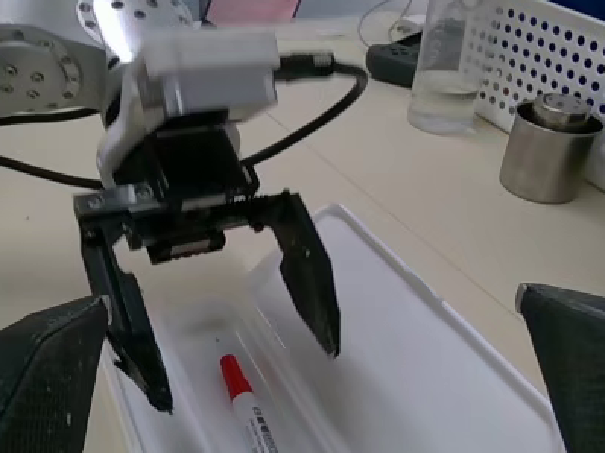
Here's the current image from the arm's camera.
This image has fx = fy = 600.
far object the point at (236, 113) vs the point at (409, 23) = point at (409, 23)
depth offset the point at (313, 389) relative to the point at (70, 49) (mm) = 53
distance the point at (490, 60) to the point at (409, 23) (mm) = 295
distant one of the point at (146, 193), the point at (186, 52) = point at (146, 193)
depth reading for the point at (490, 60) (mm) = 592
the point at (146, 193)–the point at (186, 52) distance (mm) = 72
